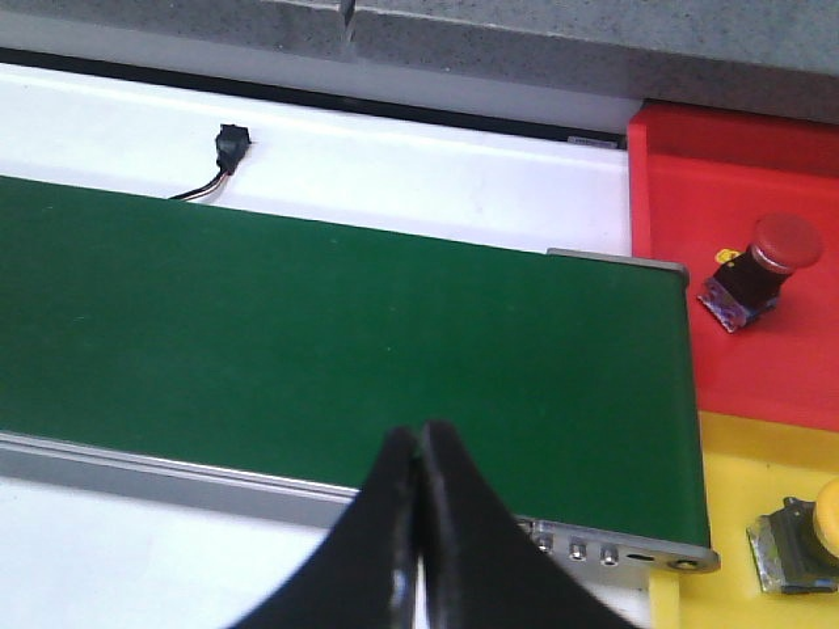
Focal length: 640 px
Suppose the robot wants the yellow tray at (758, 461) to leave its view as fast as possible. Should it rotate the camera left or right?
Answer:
left
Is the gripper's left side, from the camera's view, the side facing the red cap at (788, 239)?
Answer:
no
